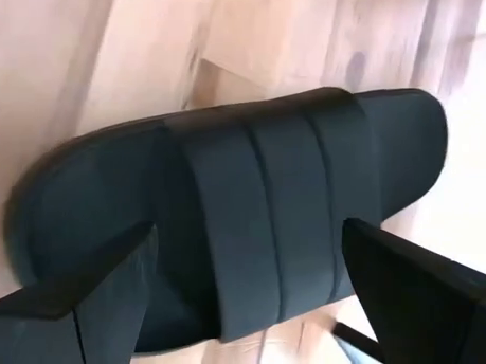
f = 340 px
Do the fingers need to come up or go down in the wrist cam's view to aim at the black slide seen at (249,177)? Up.
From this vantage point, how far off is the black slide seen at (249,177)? 5.0 inches.
